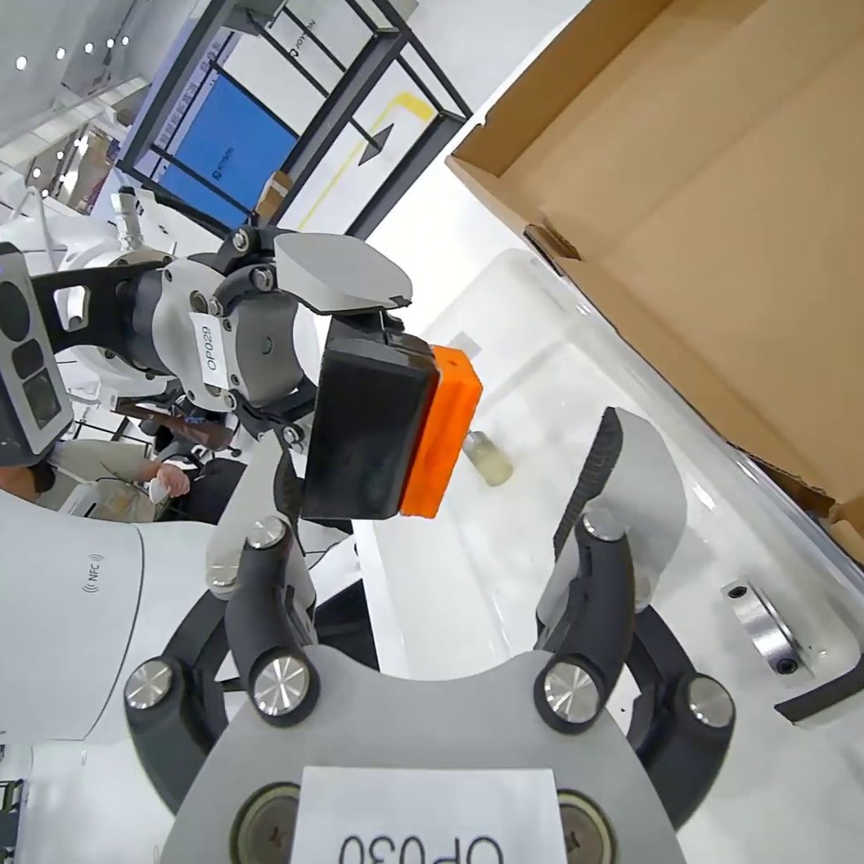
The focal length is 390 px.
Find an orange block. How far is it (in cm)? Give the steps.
Location: (443, 426)
Edge pixels: (427, 518), (461, 350)
Span in pixels = √((461 - 427)² + (518 - 350)²) = 171 px
Real span ≈ 6.0 cm
Distance from the camera = focal length · real span / span in pixels = 390 · 6.0 / 171 = 13.7 cm
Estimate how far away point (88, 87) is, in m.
3.616
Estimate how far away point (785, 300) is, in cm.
18.3
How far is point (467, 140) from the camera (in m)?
0.428
